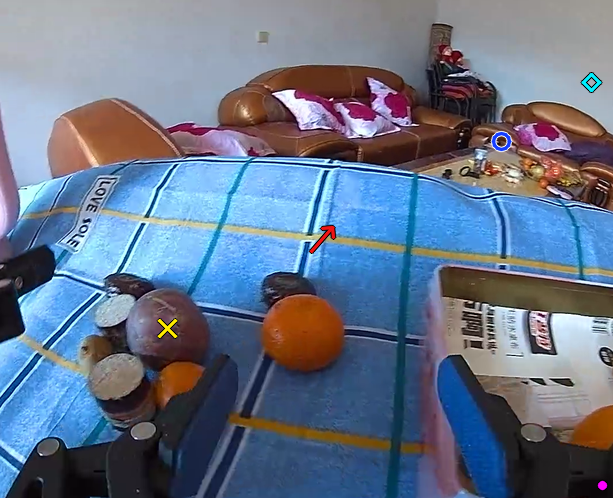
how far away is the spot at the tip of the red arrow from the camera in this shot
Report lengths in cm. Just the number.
28.2
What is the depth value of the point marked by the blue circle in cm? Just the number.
274.5
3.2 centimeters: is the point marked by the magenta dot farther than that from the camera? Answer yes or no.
Yes.
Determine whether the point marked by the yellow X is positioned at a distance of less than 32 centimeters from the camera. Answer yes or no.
Yes.
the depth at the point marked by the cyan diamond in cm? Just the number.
254.1
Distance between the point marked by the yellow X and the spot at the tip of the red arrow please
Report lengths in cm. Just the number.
15.5
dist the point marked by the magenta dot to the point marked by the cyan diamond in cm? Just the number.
425.9
